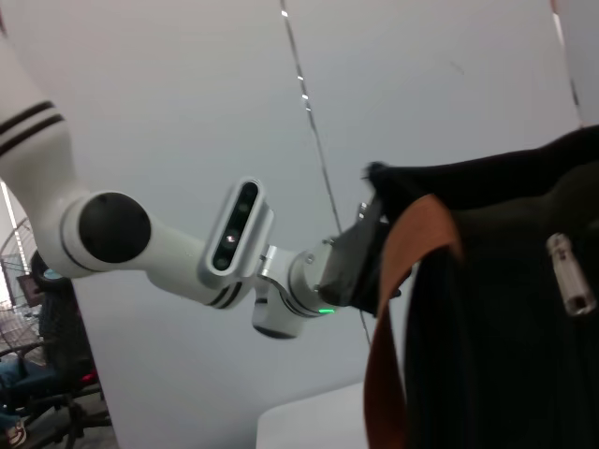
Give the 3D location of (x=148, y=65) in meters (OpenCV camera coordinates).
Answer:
(-0.221, -0.226, 0.801)

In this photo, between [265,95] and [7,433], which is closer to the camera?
[265,95]

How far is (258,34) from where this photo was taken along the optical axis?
806 mm

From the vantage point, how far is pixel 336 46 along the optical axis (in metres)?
0.813

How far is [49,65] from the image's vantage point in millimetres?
795

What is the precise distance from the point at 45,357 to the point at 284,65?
3.474 metres

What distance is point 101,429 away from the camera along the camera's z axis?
3735mm

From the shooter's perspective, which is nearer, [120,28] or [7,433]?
[120,28]

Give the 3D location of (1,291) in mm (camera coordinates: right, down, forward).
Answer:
(-1899, 409, 3570)

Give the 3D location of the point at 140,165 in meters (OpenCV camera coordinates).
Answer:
(-0.235, -0.087, 0.809)

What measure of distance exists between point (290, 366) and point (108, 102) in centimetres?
46.1

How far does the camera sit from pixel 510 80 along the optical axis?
0.827 metres

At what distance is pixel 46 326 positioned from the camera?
3616 millimetres

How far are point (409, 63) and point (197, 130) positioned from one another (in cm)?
31.8

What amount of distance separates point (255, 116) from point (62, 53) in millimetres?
280

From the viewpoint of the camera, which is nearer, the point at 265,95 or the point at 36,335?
the point at 265,95

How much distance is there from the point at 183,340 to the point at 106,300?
0.125 metres

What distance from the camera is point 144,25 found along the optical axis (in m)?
0.798

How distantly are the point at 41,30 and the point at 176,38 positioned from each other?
0.605 feet

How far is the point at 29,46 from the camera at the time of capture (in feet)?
2.600

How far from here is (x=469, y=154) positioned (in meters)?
0.831
